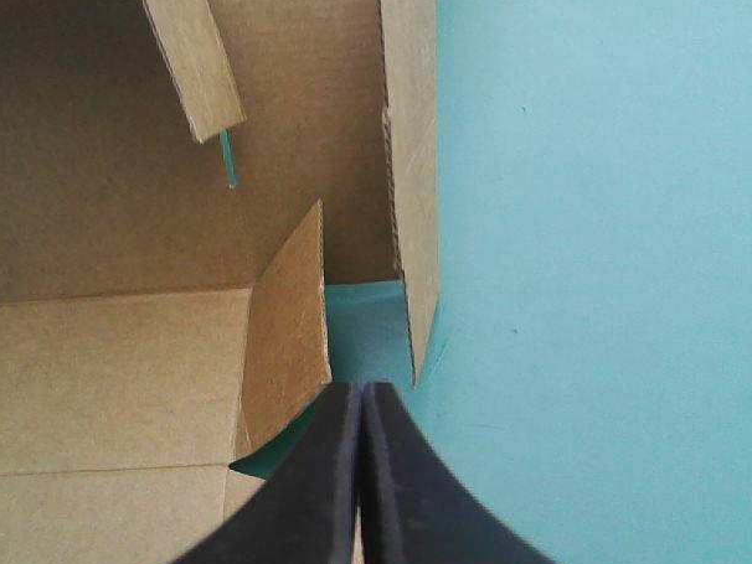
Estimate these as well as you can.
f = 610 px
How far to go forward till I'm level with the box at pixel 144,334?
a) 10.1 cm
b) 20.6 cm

b

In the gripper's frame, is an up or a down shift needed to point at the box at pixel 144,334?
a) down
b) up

a

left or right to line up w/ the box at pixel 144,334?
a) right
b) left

b

